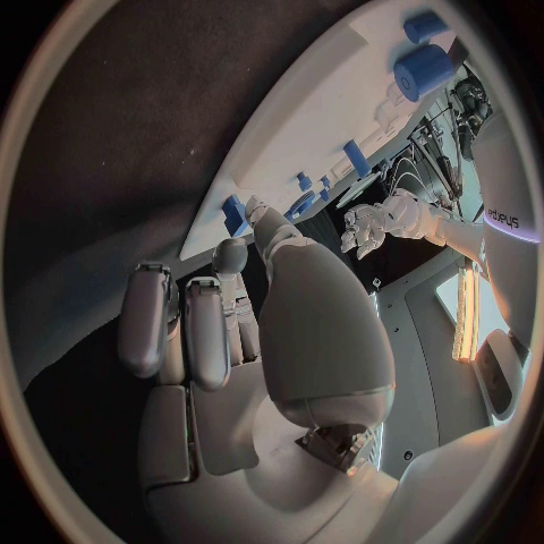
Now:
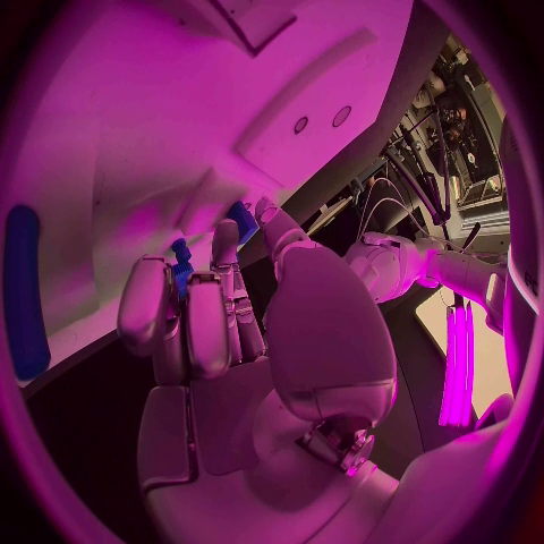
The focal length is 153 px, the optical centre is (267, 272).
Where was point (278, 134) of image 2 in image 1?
[372, 142]
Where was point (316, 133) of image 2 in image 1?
[381, 140]
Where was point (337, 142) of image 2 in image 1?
[385, 141]
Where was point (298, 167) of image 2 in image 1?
[369, 152]
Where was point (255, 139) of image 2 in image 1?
[367, 143]
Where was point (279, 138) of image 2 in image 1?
[372, 143]
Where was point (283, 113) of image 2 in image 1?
[377, 137]
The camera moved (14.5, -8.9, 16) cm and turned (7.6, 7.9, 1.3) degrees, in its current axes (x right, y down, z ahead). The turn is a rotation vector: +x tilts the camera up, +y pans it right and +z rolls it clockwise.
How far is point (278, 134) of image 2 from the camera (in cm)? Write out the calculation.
In image 1: (372, 142)
Lens distortion: too large to triangulate
Estimated depth: about 8.2 cm
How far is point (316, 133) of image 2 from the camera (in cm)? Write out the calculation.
In image 1: (381, 140)
Lens distortion: too large to triangulate
Estimated depth: about 10.2 cm
